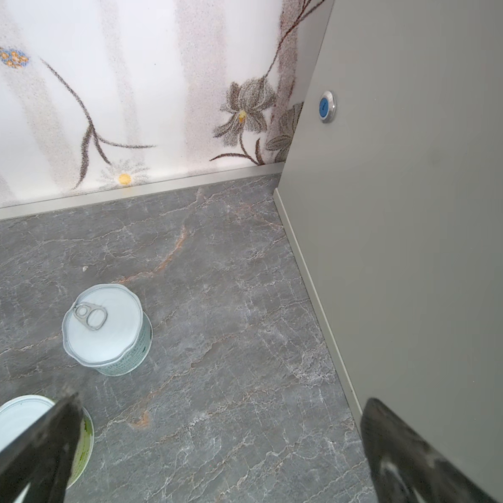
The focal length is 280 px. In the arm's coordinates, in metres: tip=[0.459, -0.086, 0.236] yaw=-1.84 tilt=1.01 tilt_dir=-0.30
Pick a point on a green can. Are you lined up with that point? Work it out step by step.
Green can: pixel (2, 434)
Spot straight below the gripper: (205, 424)
Offset right in the picture: about -0.164 m
Offset up in the picture: about -0.006 m
Picture right, in the arm's axes = (cos(yaw), sin(yaw)) = (cos(-1.84), sin(-1.84)) = (-0.266, -0.964)
Picture up, in the arm's axes = (-sin(yaw), cos(yaw)) = (0.964, -0.266)
Move = offset right * picture right + offset up * picture up = -0.164 * (-0.266, -0.964) + (-0.006) * (0.964, -0.266) = (0.038, 0.160) m
New position = tip + move = (0.459, -0.086) + (0.038, 0.160) = (0.497, 0.074) m
Length of the move = sqrt(0.038^2 + 0.160^2) = 0.164 m
Lined up (within 0.02 m)? 0.164 >= 0.02, so no
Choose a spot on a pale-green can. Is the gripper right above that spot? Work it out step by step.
Pale-green can: pixel (107, 330)
Spot straight below the gripper: (205, 424)
Offset right in the picture: about -0.097 m
Offset up in the picture: about 0.073 m
Picture right, in the arm's axes = (cos(yaw), sin(yaw)) = (cos(-1.84), sin(-1.84)) = (-0.266, -0.964)
Picture up, in the arm's axes = (-sin(yaw), cos(yaw)) = (0.964, -0.266)
Move = offset right * picture right + offset up * picture up = -0.097 * (-0.266, -0.964) + 0.073 * (0.964, -0.266) = (0.096, 0.074) m
New position = tip + move = (0.459, -0.086) + (0.096, 0.074) = (0.555, -0.012) m
Length of the move = sqrt(0.096^2 + 0.074^2) = 0.121 m
Lined up (within 0.02 m)? 0.121 >= 0.02, so no
